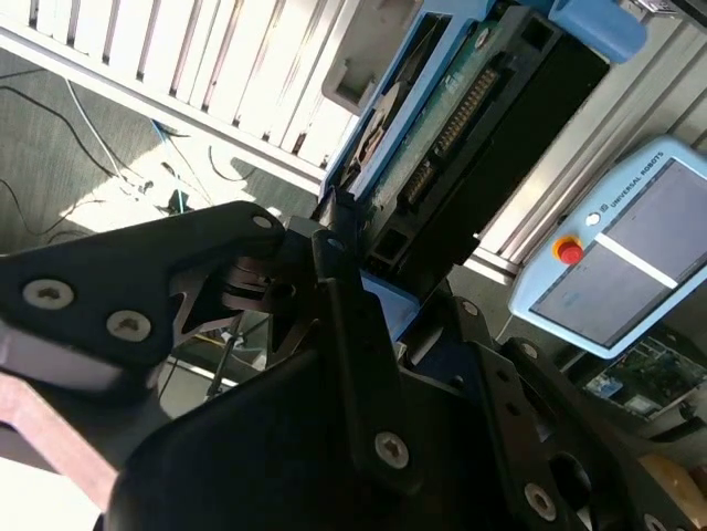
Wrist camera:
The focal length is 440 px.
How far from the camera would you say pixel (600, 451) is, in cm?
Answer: 9.3 cm
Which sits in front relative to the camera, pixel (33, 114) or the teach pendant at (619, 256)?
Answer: the teach pendant at (619, 256)
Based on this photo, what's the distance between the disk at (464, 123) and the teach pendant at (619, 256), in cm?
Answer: 58.6 cm
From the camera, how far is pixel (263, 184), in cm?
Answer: 147.8 cm
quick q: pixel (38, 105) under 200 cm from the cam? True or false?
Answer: true
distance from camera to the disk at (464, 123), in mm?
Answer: 111 mm
